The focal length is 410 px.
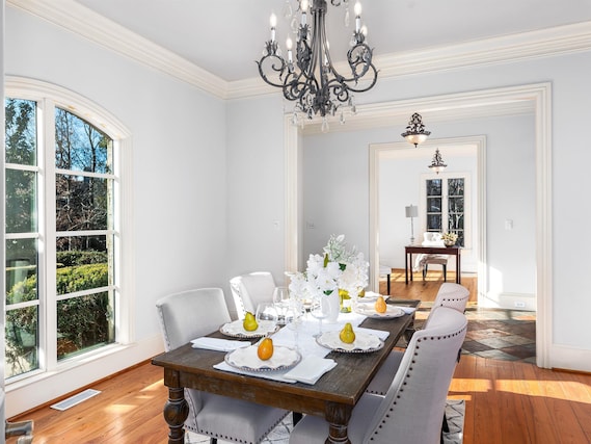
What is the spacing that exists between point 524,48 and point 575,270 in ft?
6.45

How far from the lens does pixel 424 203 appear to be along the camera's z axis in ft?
32.2

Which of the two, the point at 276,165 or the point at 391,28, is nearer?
the point at 391,28

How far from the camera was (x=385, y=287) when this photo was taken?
7.57m

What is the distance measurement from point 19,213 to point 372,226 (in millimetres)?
4559

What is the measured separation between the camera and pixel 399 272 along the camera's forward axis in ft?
31.6

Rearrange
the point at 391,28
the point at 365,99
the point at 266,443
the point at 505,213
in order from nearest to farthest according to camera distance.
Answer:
the point at 266,443 → the point at 391,28 → the point at 365,99 → the point at 505,213

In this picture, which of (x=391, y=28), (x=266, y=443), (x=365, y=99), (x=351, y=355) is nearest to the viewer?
(x=351, y=355)

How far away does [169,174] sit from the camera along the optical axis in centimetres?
397

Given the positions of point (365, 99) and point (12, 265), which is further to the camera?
point (365, 99)

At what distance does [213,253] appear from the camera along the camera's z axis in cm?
461

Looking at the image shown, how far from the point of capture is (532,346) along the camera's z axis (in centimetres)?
417

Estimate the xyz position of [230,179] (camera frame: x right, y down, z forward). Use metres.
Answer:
(-0.77, -0.50, 4.80)

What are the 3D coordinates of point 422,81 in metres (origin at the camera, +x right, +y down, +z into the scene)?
(1.22, -1.36, 3.97)

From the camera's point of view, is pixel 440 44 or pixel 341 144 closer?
pixel 440 44

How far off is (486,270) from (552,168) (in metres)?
2.75

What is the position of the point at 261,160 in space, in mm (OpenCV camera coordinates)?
(-391, -697, 4631)

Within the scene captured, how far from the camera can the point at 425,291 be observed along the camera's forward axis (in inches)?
283

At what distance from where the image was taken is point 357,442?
1659 mm

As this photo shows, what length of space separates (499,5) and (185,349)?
321cm

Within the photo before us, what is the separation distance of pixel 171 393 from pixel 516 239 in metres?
5.48

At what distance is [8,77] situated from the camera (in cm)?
255

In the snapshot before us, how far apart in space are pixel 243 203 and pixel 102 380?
2309mm
